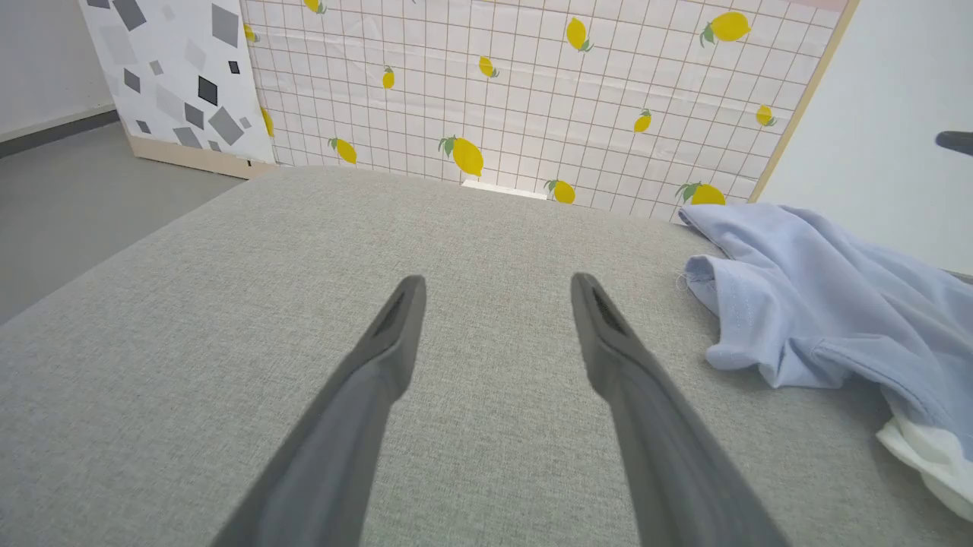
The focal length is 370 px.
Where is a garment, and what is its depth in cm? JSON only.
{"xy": [821, 304], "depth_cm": 29.8}
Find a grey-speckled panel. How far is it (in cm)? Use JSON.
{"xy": [167, 76], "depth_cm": 99.7}
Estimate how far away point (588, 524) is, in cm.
16.2
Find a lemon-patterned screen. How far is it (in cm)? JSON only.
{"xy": [533, 91], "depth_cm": 82.7}
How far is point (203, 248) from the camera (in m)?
0.304
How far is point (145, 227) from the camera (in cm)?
92.2
